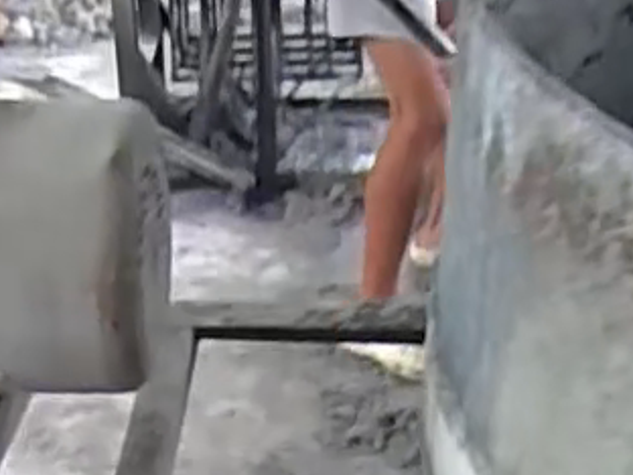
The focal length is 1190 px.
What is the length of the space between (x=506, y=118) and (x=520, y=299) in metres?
0.13

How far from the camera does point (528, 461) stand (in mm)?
854

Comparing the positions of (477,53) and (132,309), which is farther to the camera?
(132,309)

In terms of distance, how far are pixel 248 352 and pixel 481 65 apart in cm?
166.3

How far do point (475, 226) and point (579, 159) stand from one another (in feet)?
0.65

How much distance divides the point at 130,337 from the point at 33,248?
0.11 m

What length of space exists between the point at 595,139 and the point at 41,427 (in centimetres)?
175.4

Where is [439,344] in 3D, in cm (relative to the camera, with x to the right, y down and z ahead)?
(10.8, 9.4, 105.4)

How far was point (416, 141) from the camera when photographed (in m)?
2.34

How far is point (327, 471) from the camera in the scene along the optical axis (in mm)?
2125

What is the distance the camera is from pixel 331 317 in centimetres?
151.8

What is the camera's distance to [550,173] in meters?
0.76

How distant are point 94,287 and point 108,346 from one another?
58 mm

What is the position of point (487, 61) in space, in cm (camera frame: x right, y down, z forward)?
(12.0, -12.3, 84.5)

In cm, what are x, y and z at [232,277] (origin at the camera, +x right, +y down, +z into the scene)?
(-21.2, 9.9, 295.7)

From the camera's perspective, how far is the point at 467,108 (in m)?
0.92

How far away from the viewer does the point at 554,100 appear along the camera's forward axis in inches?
29.78

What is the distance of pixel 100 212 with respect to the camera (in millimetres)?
930

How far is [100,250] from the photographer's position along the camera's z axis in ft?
3.06
